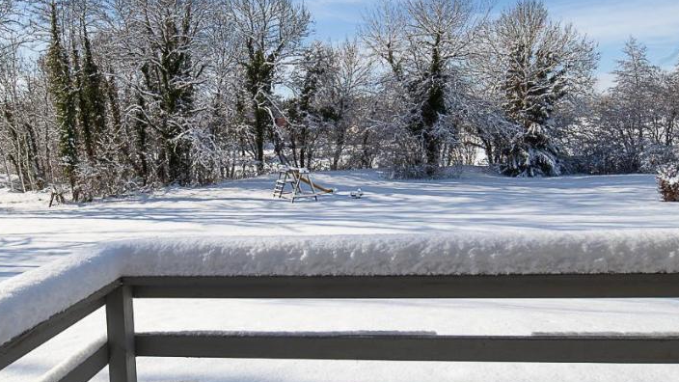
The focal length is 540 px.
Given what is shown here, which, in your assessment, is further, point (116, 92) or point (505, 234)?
point (116, 92)

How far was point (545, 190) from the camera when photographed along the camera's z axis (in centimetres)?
1883

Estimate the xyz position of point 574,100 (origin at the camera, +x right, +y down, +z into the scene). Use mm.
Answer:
(11127, -4335, 26014)

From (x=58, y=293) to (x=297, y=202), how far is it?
1480cm

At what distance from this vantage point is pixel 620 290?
1544 millimetres

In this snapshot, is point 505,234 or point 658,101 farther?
point 658,101

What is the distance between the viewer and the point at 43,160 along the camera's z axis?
25.7m

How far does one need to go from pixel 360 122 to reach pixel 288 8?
6625 millimetres

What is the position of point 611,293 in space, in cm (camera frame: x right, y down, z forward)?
(77, 29, 158)

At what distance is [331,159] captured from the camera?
28605 mm

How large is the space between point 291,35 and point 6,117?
48.2ft

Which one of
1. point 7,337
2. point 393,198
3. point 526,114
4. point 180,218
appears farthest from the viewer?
point 526,114

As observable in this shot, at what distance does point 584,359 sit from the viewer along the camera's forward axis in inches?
63.1

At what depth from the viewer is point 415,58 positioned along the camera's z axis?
24.1 m

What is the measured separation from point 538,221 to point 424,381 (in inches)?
369

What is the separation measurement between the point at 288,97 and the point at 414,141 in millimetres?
6844

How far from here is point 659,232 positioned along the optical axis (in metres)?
1.61

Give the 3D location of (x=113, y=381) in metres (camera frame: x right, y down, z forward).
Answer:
(-0.76, 0.64, 1.80)

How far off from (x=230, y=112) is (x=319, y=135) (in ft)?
20.1

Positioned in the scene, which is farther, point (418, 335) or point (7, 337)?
point (418, 335)

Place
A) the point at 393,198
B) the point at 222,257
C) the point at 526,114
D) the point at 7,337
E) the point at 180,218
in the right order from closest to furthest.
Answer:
the point at 7,337 < the point at 222,257 < the point at 180,218 < the point at 393,198 < the point at 526,114

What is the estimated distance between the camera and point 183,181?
68.3ft

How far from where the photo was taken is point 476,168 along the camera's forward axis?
26.3 metres
